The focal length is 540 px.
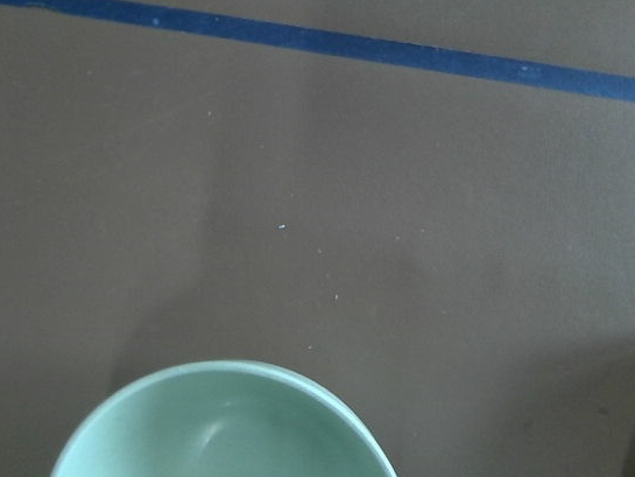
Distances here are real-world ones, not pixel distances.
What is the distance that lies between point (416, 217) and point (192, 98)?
113 mm

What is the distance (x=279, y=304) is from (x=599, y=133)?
15.7cm

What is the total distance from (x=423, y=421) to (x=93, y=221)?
17.4 centimetres

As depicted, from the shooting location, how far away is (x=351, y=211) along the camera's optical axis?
23.8 cm

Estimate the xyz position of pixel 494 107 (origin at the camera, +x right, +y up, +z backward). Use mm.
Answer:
(76, 56, -231)

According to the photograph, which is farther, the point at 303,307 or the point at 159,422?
the point at 303,307

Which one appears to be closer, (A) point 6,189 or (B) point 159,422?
(B) point 159,422

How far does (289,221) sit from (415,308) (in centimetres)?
6.8

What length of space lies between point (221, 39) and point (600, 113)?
0.549 feet

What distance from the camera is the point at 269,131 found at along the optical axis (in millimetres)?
241

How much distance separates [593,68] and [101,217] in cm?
22.6

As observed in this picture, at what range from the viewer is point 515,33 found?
0.754 feet

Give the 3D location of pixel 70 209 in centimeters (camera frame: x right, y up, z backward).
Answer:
(-11.3, 1.3, -25.1)

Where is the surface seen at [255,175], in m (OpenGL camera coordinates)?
(-0.028, 0.028, -0.242)

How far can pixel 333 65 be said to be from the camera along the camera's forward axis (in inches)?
9.37

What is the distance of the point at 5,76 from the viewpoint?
0.25m

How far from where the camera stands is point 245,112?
0.794 feet

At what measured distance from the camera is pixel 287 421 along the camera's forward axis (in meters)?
0.23

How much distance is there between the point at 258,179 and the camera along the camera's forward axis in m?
0.24

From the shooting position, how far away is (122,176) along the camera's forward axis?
248 millimetres

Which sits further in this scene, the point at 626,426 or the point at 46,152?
the point at 46,152
